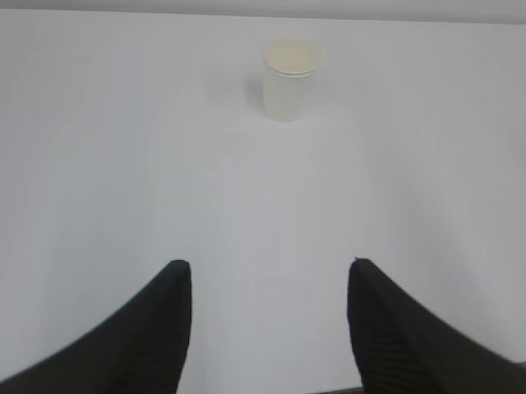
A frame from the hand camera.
Operator: how wide the paper cup near (x=291, y=59) is? Answer in cm.
Robot: 4.9
Operator: Figure out the length of the paper cup near (x=291, y=59). Answer in cm.
Robot: 9.7
